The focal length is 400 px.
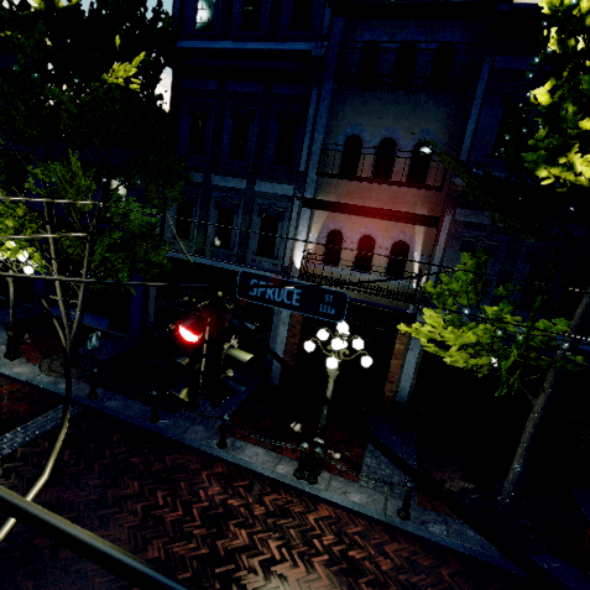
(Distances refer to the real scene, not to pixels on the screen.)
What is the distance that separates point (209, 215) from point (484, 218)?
8380 millimetres

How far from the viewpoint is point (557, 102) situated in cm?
592

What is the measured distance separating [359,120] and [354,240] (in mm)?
3478

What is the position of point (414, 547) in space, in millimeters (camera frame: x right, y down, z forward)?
(2318, 4951, 8065)

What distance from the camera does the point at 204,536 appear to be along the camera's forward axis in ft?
23.7

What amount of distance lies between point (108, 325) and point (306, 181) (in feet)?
31.2

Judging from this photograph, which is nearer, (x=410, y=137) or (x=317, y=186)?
(x=410, y=137)

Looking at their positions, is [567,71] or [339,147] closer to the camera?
[567,71]

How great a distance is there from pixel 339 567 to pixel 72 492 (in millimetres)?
5278

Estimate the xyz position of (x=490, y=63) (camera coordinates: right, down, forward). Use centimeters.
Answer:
(483, -579, 1039)

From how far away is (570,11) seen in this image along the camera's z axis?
6787mm

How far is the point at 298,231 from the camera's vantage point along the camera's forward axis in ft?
41.6

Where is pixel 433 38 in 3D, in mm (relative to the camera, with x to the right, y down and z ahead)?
(3641, -6828, 10922)

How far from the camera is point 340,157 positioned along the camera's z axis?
1209cm

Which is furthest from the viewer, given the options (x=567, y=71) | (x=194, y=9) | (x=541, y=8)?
(x=194, y=9)

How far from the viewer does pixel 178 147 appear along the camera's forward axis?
13.7m

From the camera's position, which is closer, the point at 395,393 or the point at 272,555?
the point at 272,555

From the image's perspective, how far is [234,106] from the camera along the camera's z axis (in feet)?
42.0

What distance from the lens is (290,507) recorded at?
835cm

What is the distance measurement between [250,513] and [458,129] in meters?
10.8

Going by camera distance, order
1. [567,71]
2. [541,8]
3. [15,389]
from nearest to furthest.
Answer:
[567,71], [541,8], [15,389]

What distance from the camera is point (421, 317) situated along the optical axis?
454 inches

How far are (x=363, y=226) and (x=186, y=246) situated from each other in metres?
6.23
